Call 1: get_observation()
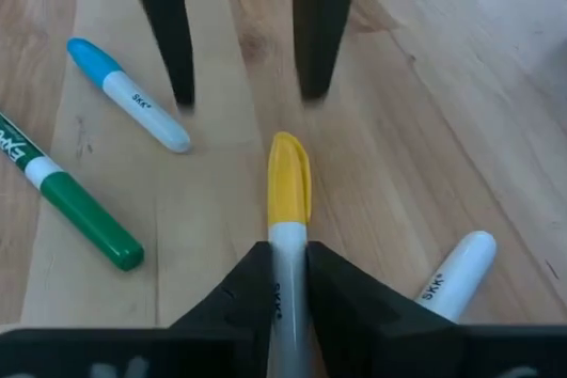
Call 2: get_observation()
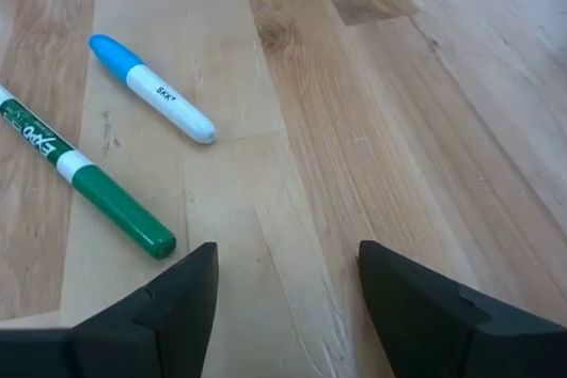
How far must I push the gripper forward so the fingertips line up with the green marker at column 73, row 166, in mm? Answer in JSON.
{"value_mm": 27}
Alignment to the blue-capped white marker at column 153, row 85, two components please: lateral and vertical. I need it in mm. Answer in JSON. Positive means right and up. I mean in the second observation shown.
{"right_mm": -54, "up_mm": 47}
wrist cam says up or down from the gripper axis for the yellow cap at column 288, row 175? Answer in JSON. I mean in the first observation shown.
{"value": "up"}
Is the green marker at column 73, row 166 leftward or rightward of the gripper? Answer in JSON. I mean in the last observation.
{"value": "left"}
